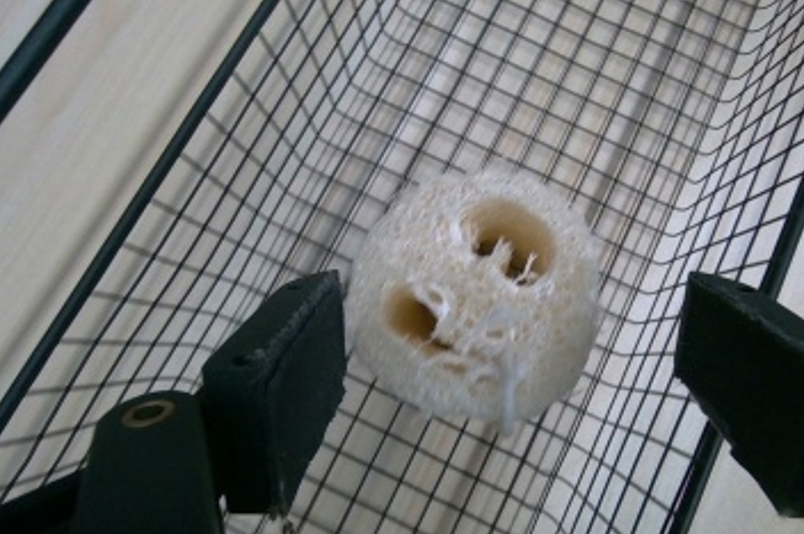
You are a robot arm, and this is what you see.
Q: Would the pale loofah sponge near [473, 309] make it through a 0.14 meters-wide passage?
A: Yes.
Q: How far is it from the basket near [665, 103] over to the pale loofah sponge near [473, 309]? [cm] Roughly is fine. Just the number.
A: 15
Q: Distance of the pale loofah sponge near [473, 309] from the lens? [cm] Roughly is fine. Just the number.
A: 11
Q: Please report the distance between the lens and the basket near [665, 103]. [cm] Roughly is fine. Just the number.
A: 21
